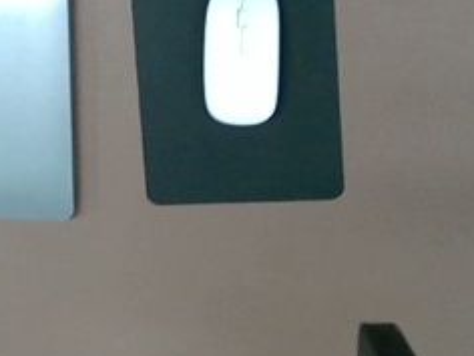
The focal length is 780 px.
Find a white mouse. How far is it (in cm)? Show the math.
Pixel: (240, 51)
Opposite edges: (203, 53), (277, 55)
Apparent size = √((277 − 203)² + (55 − 53)²) = 74 px
Physical size ≈ 5.9 cm
Depth = focal length × physical size / apparent size = 780 × 5.9 / 74 = 62.2 cm
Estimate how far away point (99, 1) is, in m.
0.65
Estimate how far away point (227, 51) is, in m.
0.62
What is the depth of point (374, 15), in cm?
61.9
